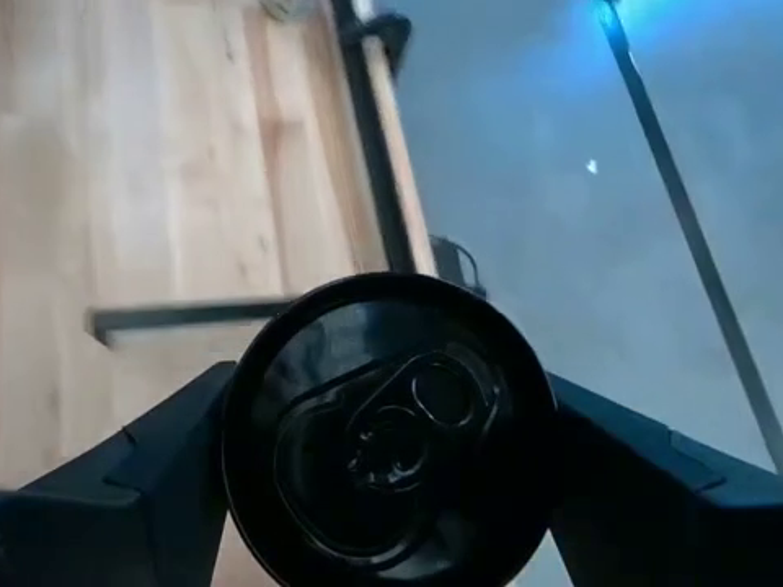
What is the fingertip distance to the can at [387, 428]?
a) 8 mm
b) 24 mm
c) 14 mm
b)
